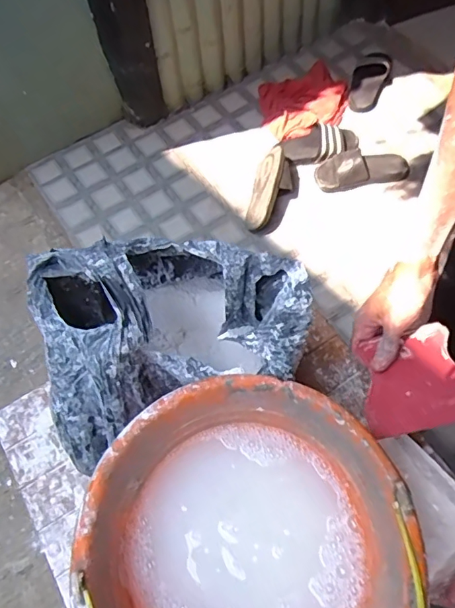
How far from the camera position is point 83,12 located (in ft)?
3.937

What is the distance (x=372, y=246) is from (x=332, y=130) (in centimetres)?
38.5

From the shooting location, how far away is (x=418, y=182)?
1.334 meters

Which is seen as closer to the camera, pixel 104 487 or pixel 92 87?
pixel 104 487

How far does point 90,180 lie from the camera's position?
137.5 cm

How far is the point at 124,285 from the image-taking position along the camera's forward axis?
41.5 cm

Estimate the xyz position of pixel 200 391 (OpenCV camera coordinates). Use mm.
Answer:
(-26, 82, 448)

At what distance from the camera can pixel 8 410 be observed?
63.5 cm

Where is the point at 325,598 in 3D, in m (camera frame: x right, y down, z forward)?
(0.088, 0.264, 0.431)

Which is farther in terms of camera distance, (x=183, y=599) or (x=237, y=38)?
(x=237, y=38)

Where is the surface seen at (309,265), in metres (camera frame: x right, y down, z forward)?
(0.211, -0.100, 1.241)

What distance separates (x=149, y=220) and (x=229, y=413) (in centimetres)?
93.2

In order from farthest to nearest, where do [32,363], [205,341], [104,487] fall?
[32,363]
[205,341]
[104,487]

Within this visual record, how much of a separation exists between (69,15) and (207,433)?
1.136 meters

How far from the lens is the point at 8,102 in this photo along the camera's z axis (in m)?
1.198

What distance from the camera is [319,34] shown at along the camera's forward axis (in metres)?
1.584

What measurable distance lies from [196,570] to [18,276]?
0.994m

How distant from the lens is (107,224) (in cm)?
131.2

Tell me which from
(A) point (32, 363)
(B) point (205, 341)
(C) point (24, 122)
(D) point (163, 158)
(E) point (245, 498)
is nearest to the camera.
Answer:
(E) point (245, 498)

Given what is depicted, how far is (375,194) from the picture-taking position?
1.331 meters

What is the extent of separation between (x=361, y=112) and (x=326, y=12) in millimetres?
366

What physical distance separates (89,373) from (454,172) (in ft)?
1.260
